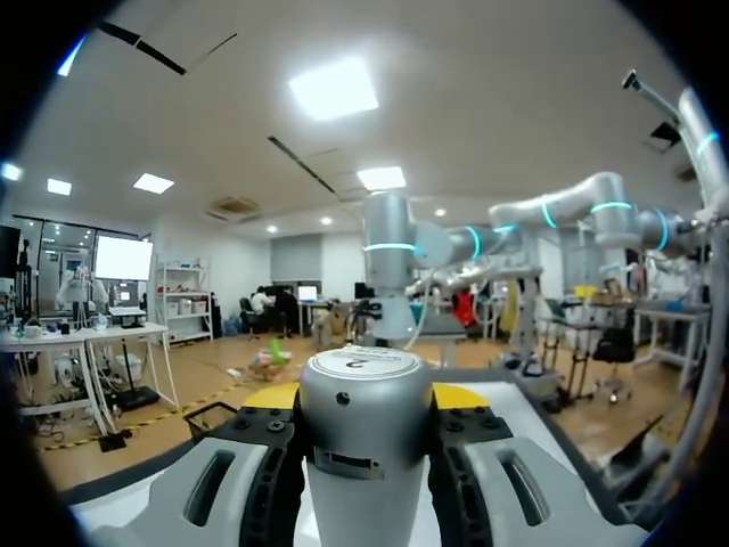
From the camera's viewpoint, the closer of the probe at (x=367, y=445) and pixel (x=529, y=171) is the probe at (x=367, y=445).
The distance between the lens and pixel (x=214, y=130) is 172 centimeters.
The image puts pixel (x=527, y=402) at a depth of 44 centimeters.
